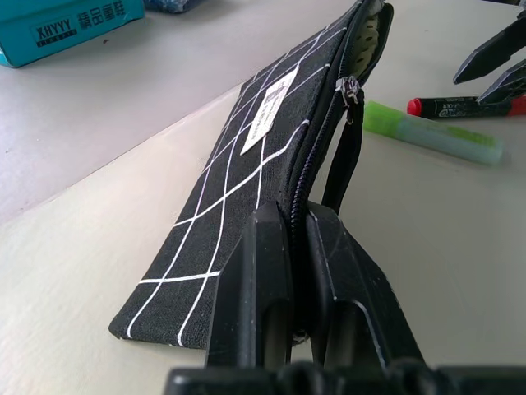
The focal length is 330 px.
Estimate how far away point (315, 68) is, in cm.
13.5
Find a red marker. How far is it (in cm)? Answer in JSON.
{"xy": [448, 107], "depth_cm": 29.3}
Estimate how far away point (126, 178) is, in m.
0.23
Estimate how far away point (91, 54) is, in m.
0.38
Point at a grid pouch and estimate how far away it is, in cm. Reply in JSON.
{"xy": [269, 151], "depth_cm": 13.4}
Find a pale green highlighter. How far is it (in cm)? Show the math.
Pixel: (389, 123)
Edge pixels: (428, 147), (436, 122)
Span in the image = √((436 − 428)² + (147 − 122)²) = 26 px
Actual span ≈ 2.1 cm
Distance = focal length × actual span ÷ span in the image = 330 × 2.1 ÷ 26 = 26.7 cm
